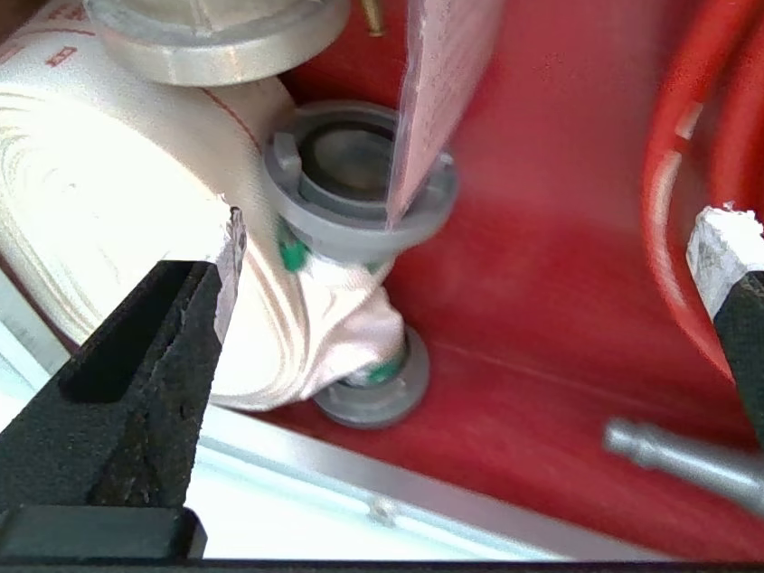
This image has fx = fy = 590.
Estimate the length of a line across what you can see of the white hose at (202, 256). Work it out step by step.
Actual span ≈ 28.4 cm
Opposite edges: (32, 19), (304, 397)
Span in the image = √((304 - 32)² + (397 - 19)²) = 466 px
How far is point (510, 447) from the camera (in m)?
0.50
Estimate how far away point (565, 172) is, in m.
0.36
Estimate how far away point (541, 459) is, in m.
0.49
